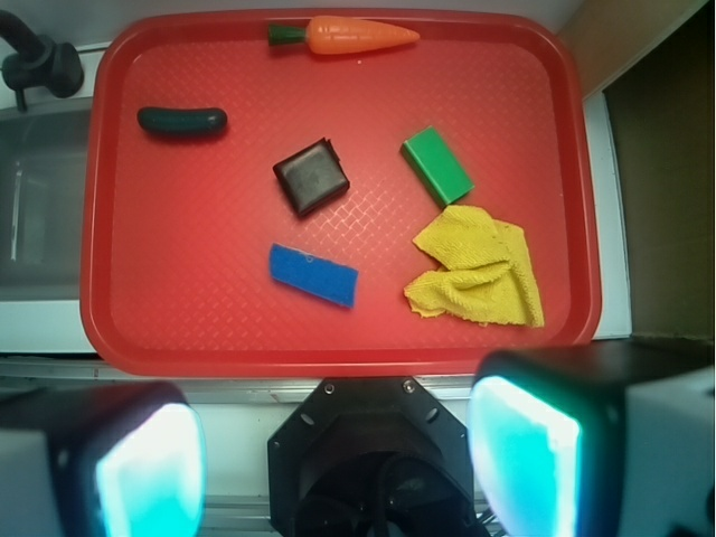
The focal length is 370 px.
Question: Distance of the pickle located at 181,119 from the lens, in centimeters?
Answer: 28 centimeters

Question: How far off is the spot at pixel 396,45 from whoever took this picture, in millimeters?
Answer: 307 millimeters

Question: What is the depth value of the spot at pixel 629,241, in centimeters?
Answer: 30 centimeters

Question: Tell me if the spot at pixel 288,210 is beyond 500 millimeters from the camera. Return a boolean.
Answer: False

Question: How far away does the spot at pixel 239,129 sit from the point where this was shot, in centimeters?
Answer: 30 centimeters

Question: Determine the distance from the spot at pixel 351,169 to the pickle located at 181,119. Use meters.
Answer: 0.14 meters

